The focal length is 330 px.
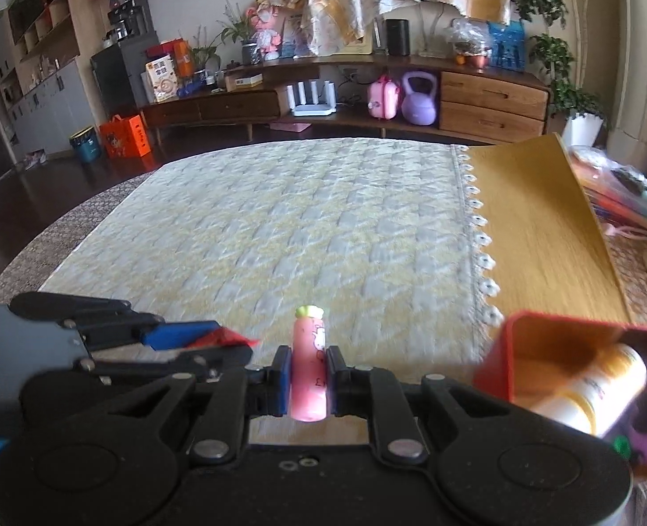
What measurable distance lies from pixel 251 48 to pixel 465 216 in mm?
1791

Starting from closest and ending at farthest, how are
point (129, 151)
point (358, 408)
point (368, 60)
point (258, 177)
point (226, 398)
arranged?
point (226, 398)
point (358, 408)
point (258, 177)
point (368, 60)
point (129, 151)

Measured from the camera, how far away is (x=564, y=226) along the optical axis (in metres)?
0.329

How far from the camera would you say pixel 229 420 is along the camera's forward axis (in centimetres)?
6.3

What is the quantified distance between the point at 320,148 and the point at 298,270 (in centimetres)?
28.9

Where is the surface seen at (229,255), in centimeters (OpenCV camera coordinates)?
(-9.9, -0.9, 33.9)

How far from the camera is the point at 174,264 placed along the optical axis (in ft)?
1.110

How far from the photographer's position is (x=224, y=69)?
69.17 inches

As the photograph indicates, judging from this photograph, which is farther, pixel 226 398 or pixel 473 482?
pixel 226 398

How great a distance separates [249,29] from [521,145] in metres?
1.838

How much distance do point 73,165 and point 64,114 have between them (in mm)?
589

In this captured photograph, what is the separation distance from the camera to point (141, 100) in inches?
76.26

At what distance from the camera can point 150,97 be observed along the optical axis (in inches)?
75.56

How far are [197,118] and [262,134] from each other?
453 millimetres

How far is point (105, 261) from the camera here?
35.9 cm

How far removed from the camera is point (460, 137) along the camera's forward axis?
4.485 feet

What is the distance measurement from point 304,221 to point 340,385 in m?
0.289

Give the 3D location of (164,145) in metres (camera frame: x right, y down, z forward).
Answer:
(-1.155, -0.872, 2.113)

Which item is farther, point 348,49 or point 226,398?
point 348,49

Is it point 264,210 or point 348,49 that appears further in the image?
point 348,49

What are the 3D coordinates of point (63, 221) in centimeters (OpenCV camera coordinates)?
(-49.4, -8.7, 48.3)

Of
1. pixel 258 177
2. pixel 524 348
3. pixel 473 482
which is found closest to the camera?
pixel 473 482

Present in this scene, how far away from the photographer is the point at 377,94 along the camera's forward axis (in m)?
1.436
